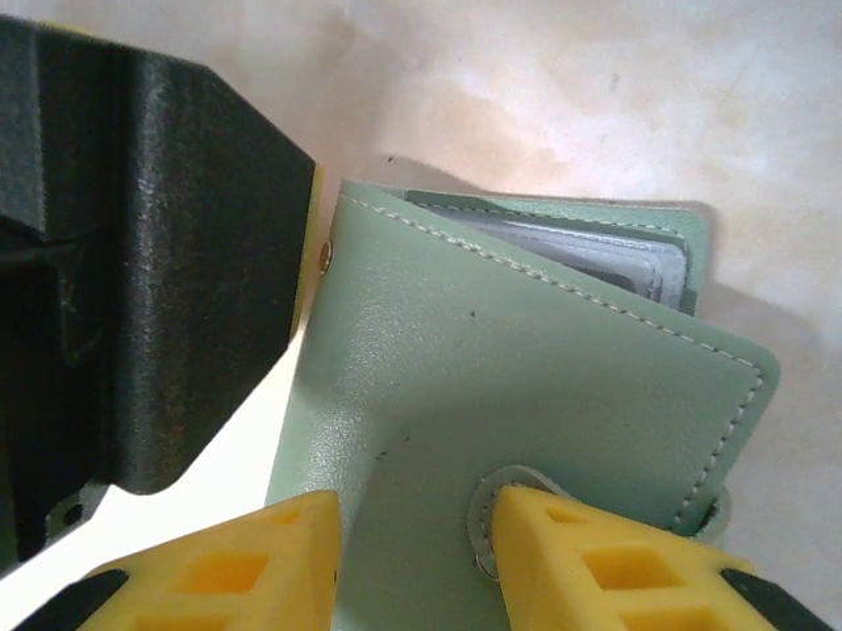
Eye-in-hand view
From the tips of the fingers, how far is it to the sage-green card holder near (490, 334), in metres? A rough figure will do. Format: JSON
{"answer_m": 0.04}
